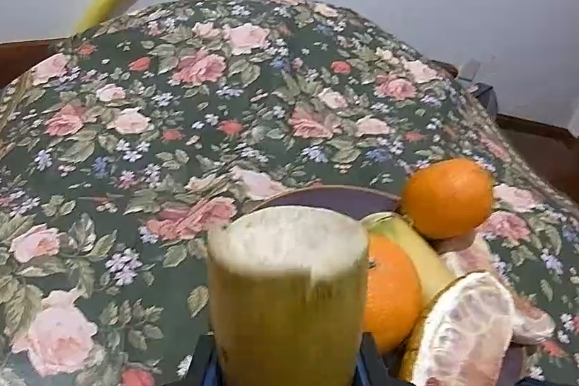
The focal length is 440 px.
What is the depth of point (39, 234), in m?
0.24
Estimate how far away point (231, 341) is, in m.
0.09
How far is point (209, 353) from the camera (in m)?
0.11
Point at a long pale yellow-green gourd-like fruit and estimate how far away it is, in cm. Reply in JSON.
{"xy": [285, 267], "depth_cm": 8.4}
